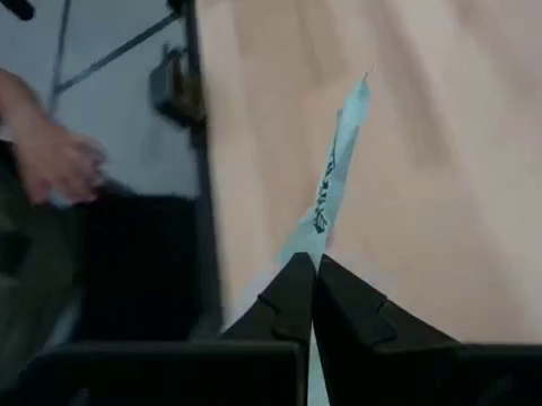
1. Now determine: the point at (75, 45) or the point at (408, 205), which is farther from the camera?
Of the point at (75, 45) and the point at (408, 205), the more distant from the viewpoint is the point at (75, 45).
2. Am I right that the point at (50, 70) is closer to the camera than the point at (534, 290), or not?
no
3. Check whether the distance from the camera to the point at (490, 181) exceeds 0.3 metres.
no
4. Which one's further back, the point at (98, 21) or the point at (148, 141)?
Checking the point at (98, 21) against the point at (148, 141), the farther from the camera turns out to be the point at (98, 21).
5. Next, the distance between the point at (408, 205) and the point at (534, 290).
The point at (408, 205) and the point at (534, 290) are 0.08 metres apart.
